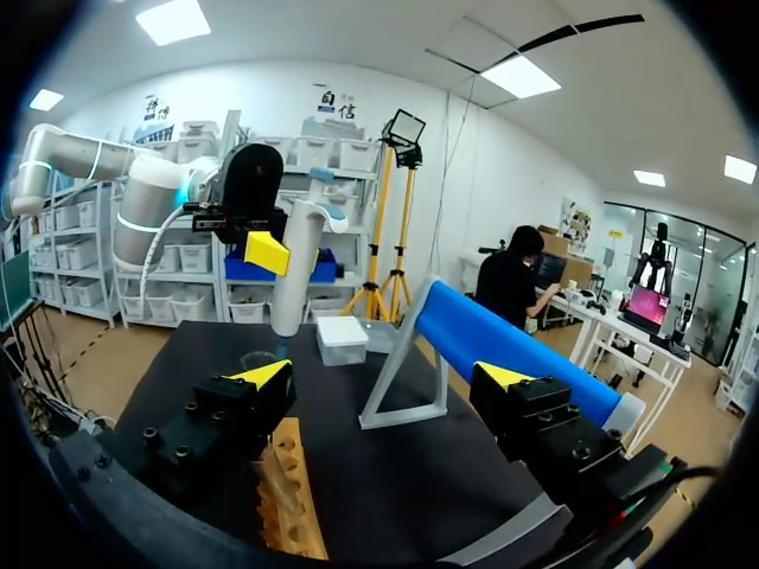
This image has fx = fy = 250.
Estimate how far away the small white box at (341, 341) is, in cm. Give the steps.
True size: about 10.9 cm
Edges: (318, 341), (367, 341)
Size in pixels = 367 - 318 = 49 px
Distance = focal length * true size / size in pixels = 250 * 10.9 / 49 = 55.6 cm
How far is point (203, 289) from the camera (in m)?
1.745
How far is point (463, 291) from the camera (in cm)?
291.2
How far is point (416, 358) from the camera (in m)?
0.602
